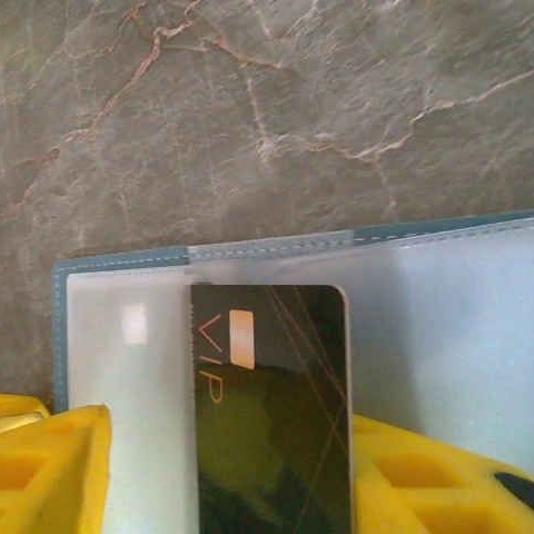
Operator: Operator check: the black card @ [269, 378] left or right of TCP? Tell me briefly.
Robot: To grasp the black card @ [269, 378], the jaws have to slide right.
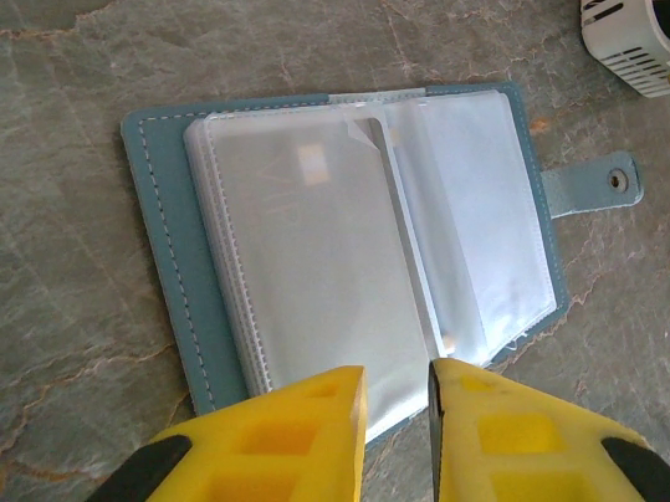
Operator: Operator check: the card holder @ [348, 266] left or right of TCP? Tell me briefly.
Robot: To grasp the card holder @ [348, 266], the jaws have to slide left.
